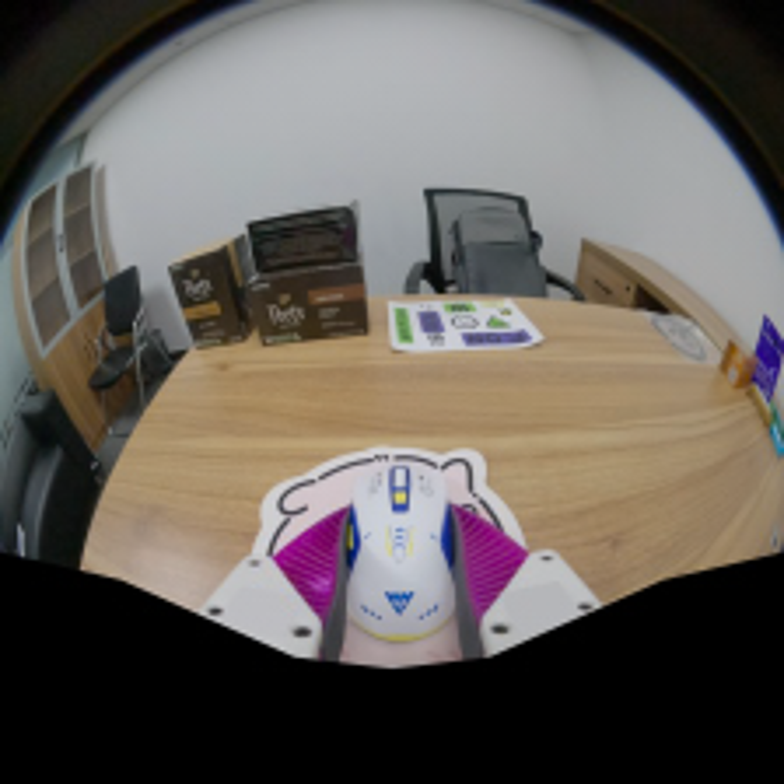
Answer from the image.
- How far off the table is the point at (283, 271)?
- Its height is 101 millimetres.
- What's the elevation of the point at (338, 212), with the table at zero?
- Its height is 164 millimetres.
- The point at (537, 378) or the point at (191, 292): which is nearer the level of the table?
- The point at (537, 378) is lower.
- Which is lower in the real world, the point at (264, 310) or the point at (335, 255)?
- It's the point at (264, 310).
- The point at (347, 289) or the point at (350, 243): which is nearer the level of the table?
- It's the point at (347, 289).
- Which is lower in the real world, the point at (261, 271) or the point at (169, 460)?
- The point at (169, 460) is lower.
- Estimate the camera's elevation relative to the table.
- The camera is at 206 millimetres.
